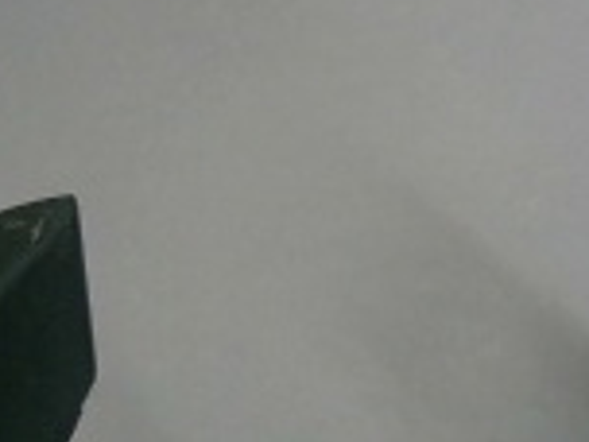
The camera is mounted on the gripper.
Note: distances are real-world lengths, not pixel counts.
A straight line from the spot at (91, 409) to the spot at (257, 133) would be 70 millimeters long.
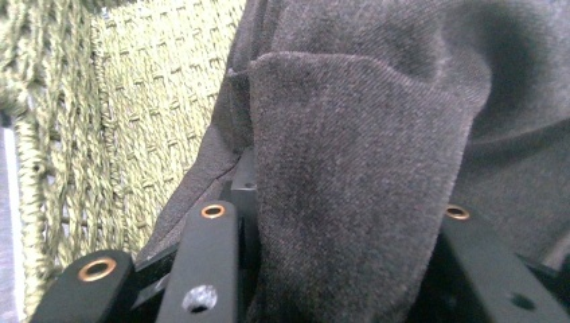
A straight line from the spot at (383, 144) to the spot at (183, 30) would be 205 millimeters long.
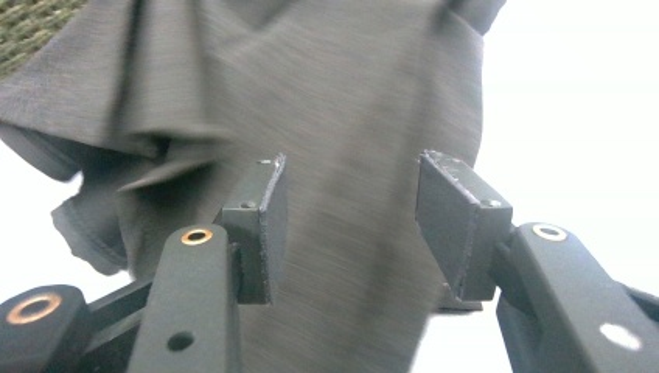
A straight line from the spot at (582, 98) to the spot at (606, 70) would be 35 millimeters long.
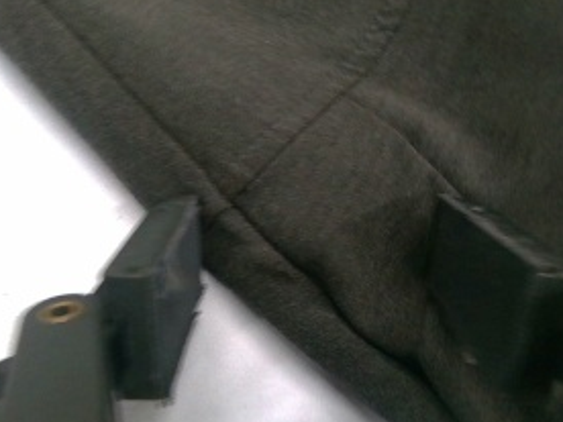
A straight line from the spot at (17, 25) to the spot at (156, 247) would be 99 millimeters long.
